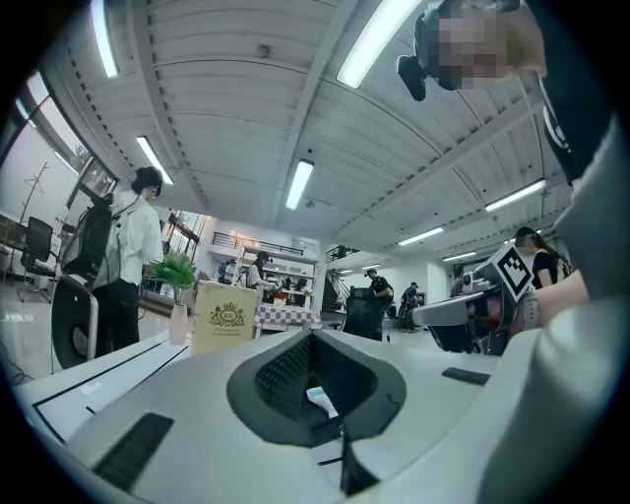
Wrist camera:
camera depth of the surface at (x=338, y=251): 5.43 m
further back: the surface at (x=263, y=152) or the surface at (x=214, y=195): the surface at (x=214, y=195)
depth of the surface at (x=346, y=276): 5.76 m
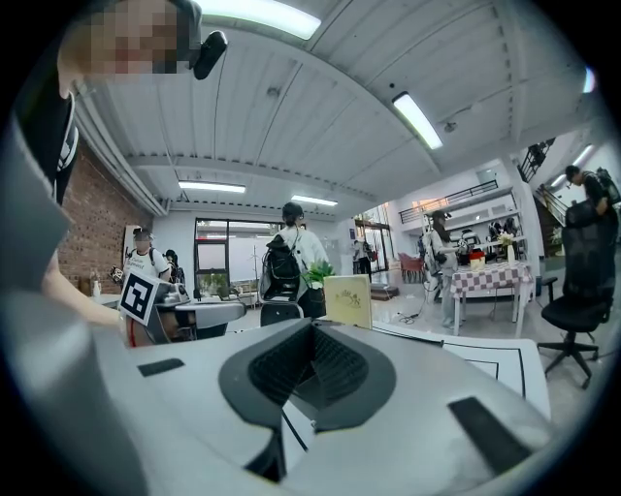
camera depth of the surface at (x=348, y=263): 5.20 m
further back: the surface at (x=206, y=179) or the surface at (x=222, y=123): the surface at (x=206, y=179)
depth of the surface at (x=393, y=176): 3.02 m
